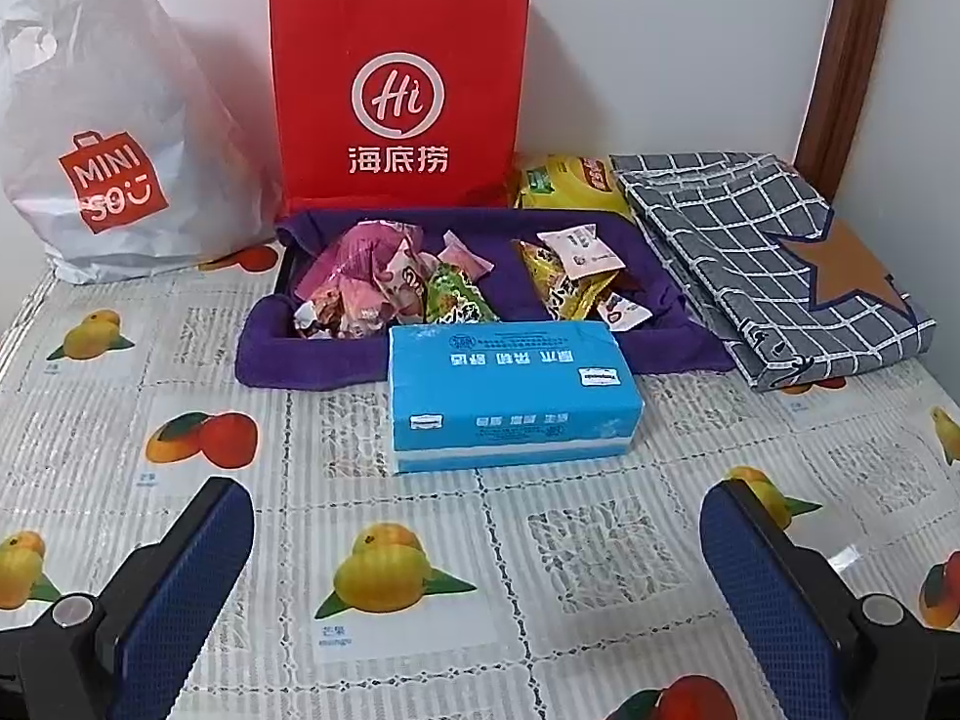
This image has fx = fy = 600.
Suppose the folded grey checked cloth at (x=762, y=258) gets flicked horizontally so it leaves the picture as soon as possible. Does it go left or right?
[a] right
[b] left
[a]
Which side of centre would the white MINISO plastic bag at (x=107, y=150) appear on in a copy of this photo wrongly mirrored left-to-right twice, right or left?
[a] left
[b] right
[a]
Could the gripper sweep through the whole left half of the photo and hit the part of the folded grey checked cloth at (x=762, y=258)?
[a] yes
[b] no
[b]
